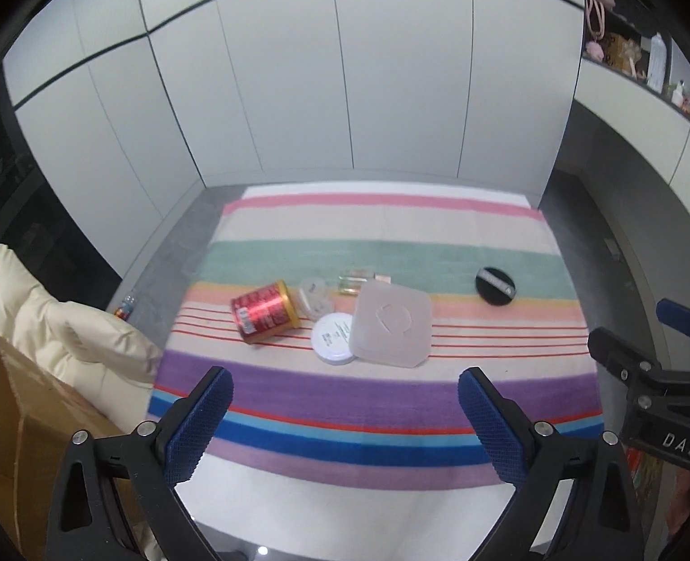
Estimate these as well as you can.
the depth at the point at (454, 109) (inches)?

~35 inches

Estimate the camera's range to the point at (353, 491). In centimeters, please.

~20 centimeters

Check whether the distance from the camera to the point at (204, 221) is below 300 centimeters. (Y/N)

Y

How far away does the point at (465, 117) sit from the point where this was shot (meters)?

~0.91 meters

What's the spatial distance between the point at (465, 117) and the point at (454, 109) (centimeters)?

~6 centimeters

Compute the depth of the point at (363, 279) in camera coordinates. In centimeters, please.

~33 centimeters

